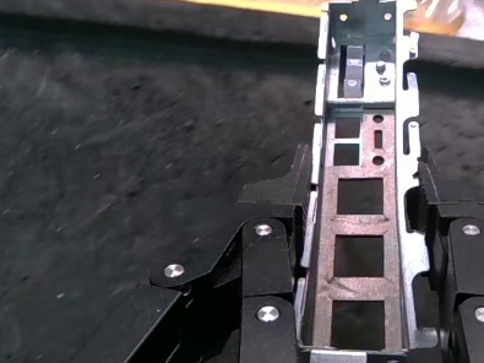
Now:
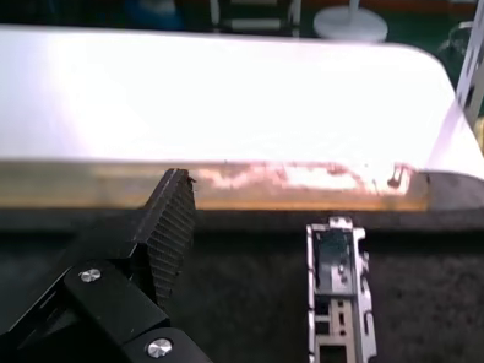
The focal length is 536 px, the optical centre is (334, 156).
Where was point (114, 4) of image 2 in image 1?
out of view
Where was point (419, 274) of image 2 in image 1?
[444, 120]
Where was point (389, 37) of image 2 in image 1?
out of view
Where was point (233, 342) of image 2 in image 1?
[170, 187]
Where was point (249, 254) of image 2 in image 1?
[204, 67]
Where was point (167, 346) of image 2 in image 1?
on the gripper
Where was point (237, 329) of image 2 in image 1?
[177, 169]
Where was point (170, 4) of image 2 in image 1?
out of view
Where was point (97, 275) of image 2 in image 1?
on the gripper
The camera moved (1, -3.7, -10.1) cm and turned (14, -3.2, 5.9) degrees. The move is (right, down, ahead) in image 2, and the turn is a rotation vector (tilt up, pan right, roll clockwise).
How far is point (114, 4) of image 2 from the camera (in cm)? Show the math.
In image 1: out of view, so can't triangulate
Depth ≈ 235.0 cm
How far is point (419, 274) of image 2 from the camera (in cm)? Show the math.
In image 1: (444, 120)
Lens distortion: small
With the camera's turn undone = (444, 120) rotated by (-14, 3.2, -5.9) degrees = (480, 239)
Disparity in x = 480 − 419 = 61 px
Pixels from centre = 480 − 334 = 146 px
Depth = (focal length × move right − pixels from centre × move ahead) ÷ disparity = (536 × 1 − 146 × (-10.1)) ÷ 61 = (536 − (-1474.6)) ÷ 61 = 2010.6 ÷ 61 = 33.0 cm
